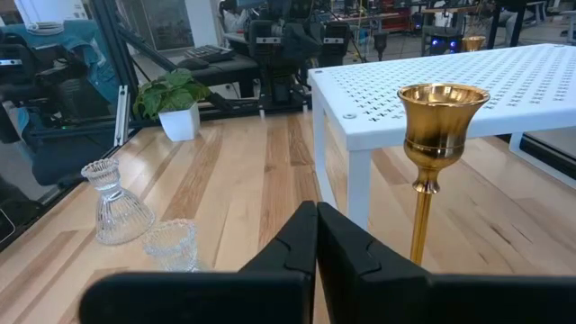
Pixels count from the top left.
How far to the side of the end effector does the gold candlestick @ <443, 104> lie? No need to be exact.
5cm to the right
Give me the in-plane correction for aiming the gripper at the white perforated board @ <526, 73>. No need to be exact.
21cm to the right; 4cm up
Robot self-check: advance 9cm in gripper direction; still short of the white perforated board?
yes
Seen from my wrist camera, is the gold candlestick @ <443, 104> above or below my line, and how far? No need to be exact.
4cm up
